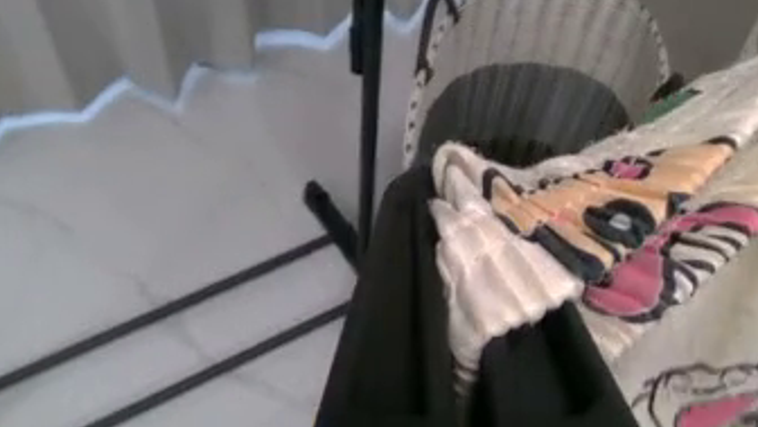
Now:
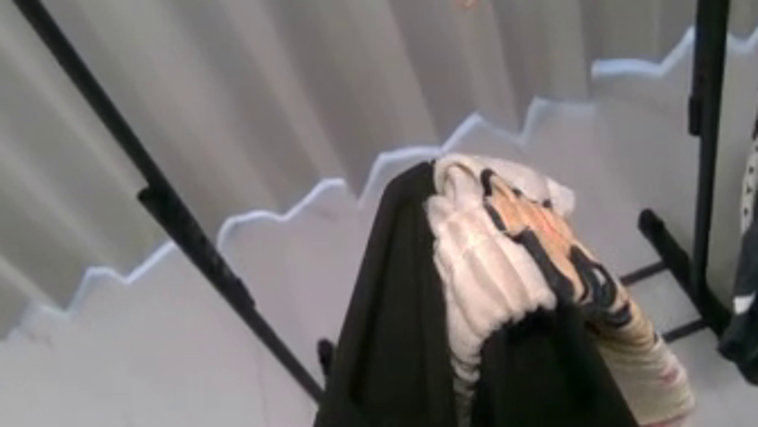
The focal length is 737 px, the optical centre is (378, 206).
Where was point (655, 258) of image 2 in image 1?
[321, 232]
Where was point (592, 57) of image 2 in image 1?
[255, 24]
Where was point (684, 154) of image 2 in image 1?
[347, 121]
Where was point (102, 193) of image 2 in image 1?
out of view
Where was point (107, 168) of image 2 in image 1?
out of view
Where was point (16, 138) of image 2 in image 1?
out of view
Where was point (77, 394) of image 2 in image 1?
out of view
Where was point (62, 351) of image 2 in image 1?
out of view
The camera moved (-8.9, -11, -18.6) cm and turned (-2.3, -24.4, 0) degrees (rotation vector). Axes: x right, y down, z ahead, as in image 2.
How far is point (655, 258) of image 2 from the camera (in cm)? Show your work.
In image 1: (321, 232)
Lens distortion: small
Corrected for the turn = (321, 232) rotated by (2.3, 24.4, 0) degrees = (646, 203)
Parallax in y = 203 - 258 = -55 px
Pixels from centre = 203 - 206 = -3 px
Depth = (focal length * move down - pixels from centre * move ahead) / parallax = (737 * (-11) - (-3) * (-18.6)) / (-55) = (-8107 - 55.8) / (-55) = -8162.8 / (-55) = 148.4 cm
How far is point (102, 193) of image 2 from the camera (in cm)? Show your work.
In image 1: out of view, so can't triangulate
Estimated depth ~ 166.6 cm
